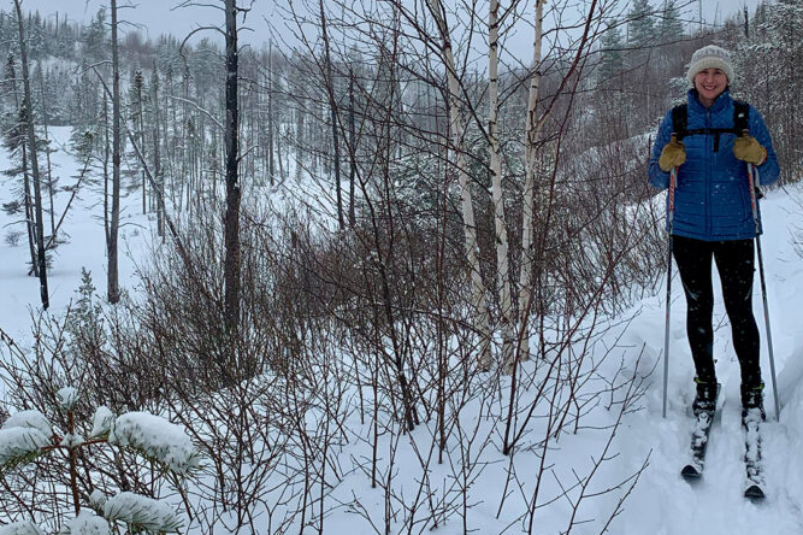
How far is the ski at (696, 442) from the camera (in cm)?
276.8
